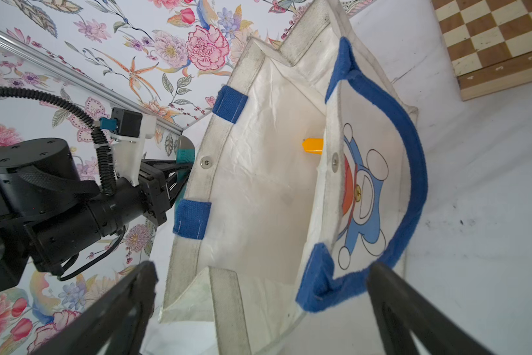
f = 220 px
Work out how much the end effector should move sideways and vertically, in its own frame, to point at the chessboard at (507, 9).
You'd move 31cm right and 11cm up.
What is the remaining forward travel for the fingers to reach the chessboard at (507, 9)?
Approx. 26cm.
